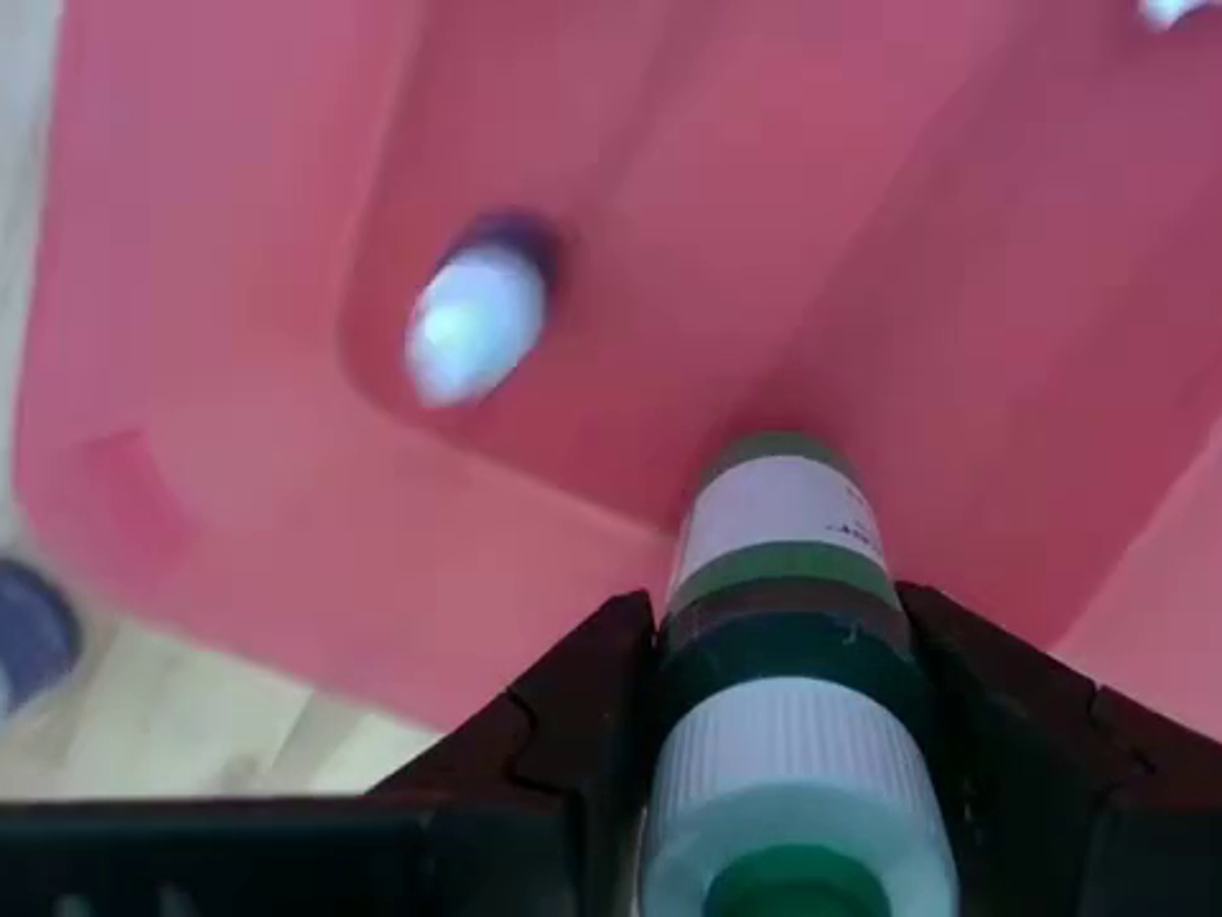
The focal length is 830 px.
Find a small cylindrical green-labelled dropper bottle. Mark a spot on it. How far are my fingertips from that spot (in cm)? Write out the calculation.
Where the fingertips would meet: at (763, 612), depth: about 11.0 cm
Small cylindrical green-labelled dropper bottle: at (795, 829), depth: about 6.4 cm
Forward = object depth - fingertip depth = 6.4 - 11.0 = -4.6 cm
Right of the fingertips: about -0.2 cm
Down from the fingertips: about 0.9 cm
Total distance = sqrt(forward^2 + right^2 + down^2) = sqrt((-4.6)^2 + (-0.2)^2 + 0.9^2) = 4.7 cm
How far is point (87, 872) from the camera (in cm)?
3.6
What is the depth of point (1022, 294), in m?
0.15
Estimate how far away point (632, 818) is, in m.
0.08
